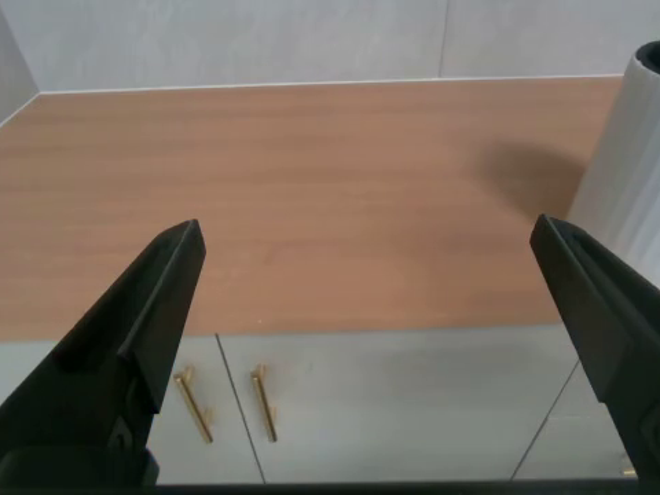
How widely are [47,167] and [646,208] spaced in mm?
762

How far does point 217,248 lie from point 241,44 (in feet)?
1.614

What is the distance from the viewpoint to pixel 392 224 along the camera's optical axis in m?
0.532

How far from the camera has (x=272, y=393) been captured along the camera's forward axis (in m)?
0.516

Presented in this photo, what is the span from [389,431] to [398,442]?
0.045 m

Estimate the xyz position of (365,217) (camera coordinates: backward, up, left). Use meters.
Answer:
(-0.545, 0.036, -0.042)

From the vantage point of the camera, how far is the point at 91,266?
0.489 meters

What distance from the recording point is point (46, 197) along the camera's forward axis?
59.4cm

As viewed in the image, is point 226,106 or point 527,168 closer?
point 527,168

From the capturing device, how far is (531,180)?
23.63 inches

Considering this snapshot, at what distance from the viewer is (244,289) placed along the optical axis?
0.457m

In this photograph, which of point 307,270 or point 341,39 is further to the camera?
point 341,39

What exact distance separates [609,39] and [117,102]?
0.937 metres

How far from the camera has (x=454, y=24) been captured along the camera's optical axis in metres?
0.812

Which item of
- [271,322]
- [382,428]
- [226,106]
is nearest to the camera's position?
[271,322]

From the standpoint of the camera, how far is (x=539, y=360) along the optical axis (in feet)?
1.620

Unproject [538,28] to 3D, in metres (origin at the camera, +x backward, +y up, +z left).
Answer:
(-0.815, 0.407, -0.386)

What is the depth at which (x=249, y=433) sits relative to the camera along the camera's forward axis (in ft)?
1.985

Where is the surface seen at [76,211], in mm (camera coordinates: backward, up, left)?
(-568, 46, 324)

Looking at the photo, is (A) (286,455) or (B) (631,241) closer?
(B) (631,241)

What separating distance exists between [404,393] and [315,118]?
1.540 ft

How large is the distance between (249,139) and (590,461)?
30.88 inches

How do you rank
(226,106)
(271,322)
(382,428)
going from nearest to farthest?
(271,322) < (382,428) < (226,106)
